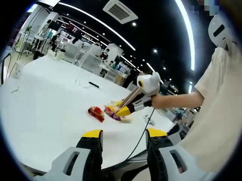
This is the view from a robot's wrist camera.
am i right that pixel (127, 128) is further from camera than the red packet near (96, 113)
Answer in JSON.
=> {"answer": true}
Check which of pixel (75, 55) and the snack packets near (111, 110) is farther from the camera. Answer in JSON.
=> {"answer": "pixel (75, 55)"}
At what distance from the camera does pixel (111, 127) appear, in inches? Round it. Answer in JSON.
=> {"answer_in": 15}
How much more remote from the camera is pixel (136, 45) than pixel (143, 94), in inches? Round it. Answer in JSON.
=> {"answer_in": 141}
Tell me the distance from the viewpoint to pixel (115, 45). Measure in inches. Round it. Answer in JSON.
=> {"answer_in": 200}
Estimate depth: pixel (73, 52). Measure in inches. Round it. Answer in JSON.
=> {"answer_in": 53}
